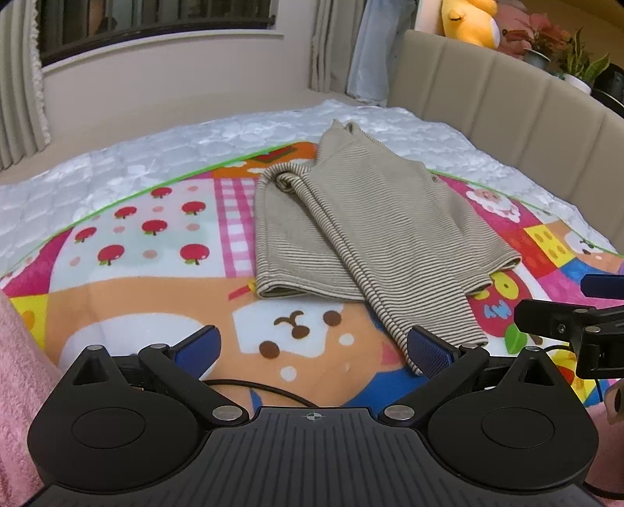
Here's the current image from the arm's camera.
what is distance of the spot at pixel (96, 182) to the camera
Round it. Reply in plain English.
Along the camera's viewing axis, the spot at pixel (96, 182) is 37 centimeters out.
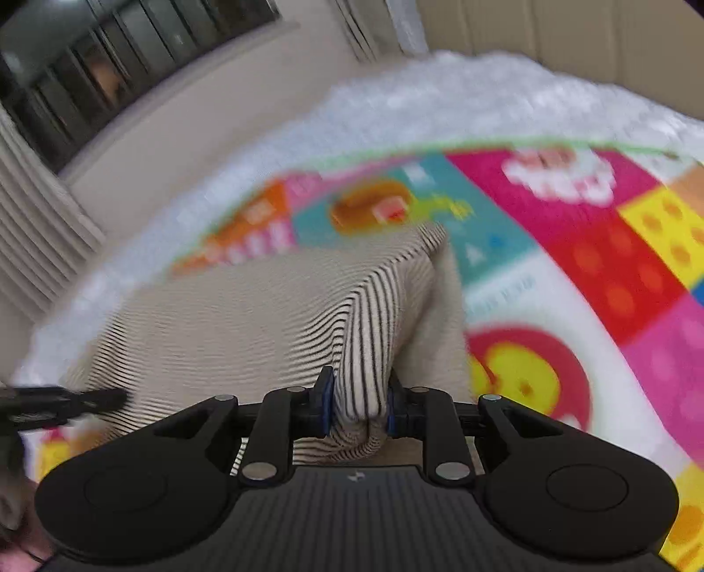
what is distance of the spot at pixel (262, 86) to the camera
Round it. Reply in plain English.
Along the camera's viewing axis, the spot at pixel (262, 86) is 121 centimeters out.
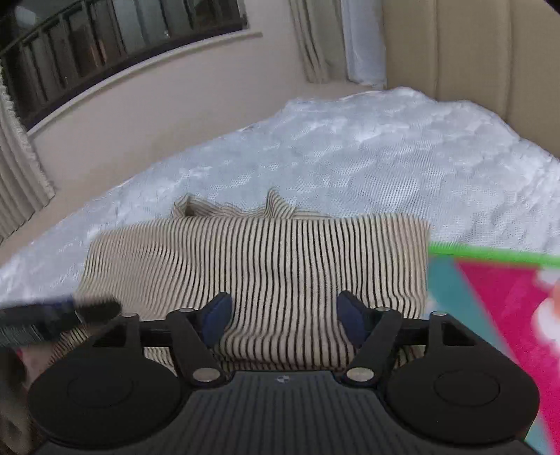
what is distance of the spot at pixel (430, 282) to the camera
Round it. Reply in plain English.
Along the camera's viewing axis, the spot at pixel (430, 282) is 18 centimeters out.
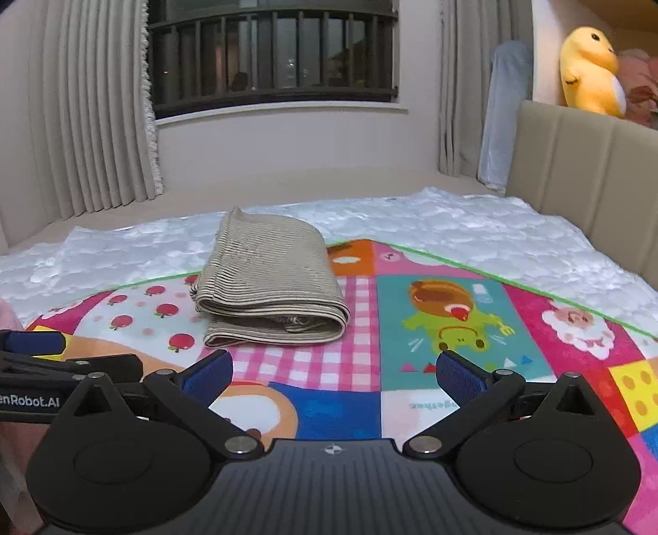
what is distance of the spot at pixel (261, 19) to the camera
Round it. Reply in plain English.
Along the camera's viewing axis, the spot at pixel (261, 19) is 119 centimeters out.
